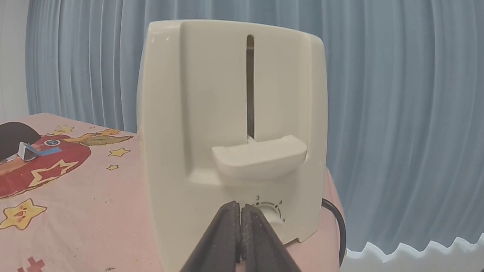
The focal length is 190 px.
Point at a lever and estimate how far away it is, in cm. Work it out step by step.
Location: (259, 156)
Opposite edges: (214, 161), (306, 155)
Span in pixels = √((306 - 214)² + (161 - 155)²) = 92 px
True span ≈ 4.5 cm
Distance from the camera = focal length × true span / span in pixels = 190 × 4.5 / 92 = 9.3 cm
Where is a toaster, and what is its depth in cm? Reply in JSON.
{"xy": [231, 121], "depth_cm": 9.9}
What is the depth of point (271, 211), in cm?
10.8
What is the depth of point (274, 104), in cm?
10.9
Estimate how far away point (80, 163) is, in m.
0.249
